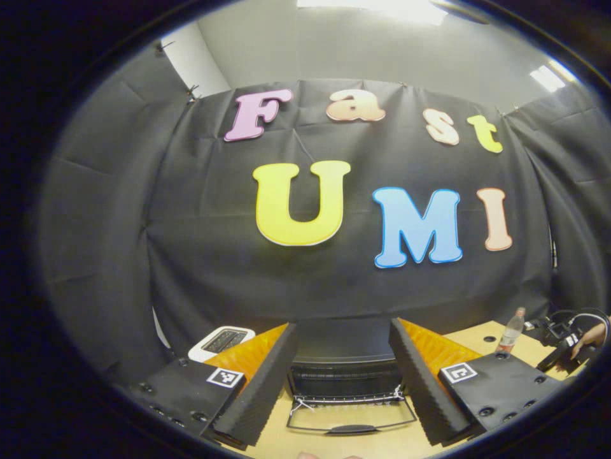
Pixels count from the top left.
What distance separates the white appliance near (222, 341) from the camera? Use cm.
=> Estimated at 44.0cm.
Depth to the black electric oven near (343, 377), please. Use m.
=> It's 0.382m away.
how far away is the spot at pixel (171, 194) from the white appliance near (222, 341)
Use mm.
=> ~677mm
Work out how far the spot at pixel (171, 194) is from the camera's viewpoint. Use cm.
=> Roughly 73.2cm from the viewpoint.
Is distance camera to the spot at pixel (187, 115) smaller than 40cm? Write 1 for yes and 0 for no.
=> 0
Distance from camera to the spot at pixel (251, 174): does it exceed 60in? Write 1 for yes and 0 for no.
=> 0
